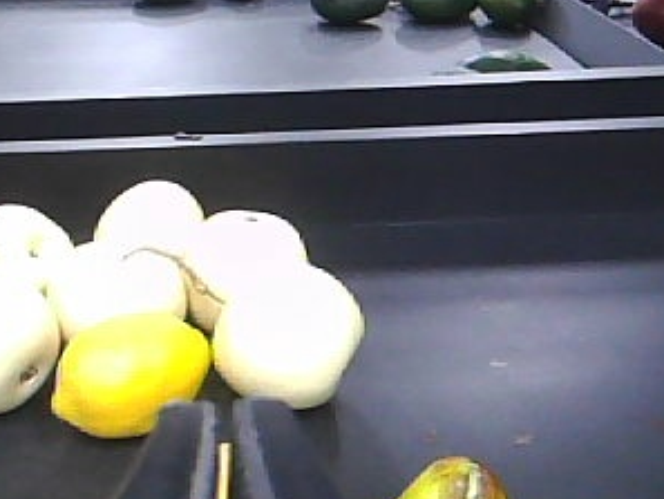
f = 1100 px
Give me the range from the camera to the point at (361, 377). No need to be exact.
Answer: Somewhere near 66 centimeters.
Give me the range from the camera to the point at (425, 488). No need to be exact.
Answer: Somewhere near 45 centimeters.
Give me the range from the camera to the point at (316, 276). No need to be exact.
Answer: Somewhere near 63 centimeters.
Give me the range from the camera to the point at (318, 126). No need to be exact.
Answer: Somewhere near 94 centimeters.
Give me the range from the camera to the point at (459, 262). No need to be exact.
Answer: Somewhere near 81 centimeters.
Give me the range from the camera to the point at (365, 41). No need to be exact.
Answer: Somewhere near 132 centimeters.
